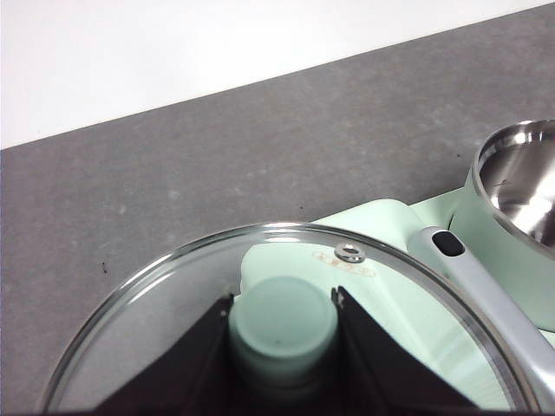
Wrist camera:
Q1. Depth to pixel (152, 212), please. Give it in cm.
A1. 48.4cm or so.

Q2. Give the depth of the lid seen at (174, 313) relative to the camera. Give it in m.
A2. Somewhere near 0.160m.

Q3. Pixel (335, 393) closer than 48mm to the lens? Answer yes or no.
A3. No.

